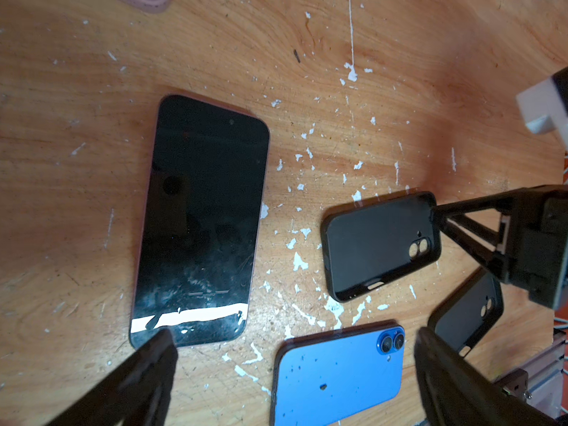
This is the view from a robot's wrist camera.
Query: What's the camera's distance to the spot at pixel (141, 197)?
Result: 14.8 centimetres, roughly.
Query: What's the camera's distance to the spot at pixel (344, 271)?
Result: It's 21.8 centimetres away.
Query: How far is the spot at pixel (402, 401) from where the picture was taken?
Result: That's 26.9 centimetres.
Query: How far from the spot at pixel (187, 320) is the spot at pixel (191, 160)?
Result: The distance is about 9.5 centimetres.
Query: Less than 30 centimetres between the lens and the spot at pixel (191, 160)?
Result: Yes.
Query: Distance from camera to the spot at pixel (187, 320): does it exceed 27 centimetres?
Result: No.
